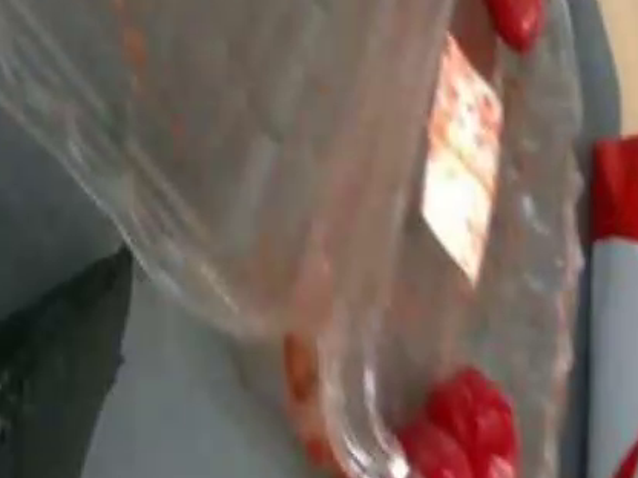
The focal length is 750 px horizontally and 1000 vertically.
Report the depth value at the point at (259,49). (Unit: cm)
16.7 centimeters
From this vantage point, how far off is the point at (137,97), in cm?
13.7 centimeters
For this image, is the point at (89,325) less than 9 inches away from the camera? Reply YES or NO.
YES
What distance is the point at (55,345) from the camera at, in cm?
9.8 centimeters
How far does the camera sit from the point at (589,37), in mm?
457 millimeters
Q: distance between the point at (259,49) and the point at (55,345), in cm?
8.4 centimeters
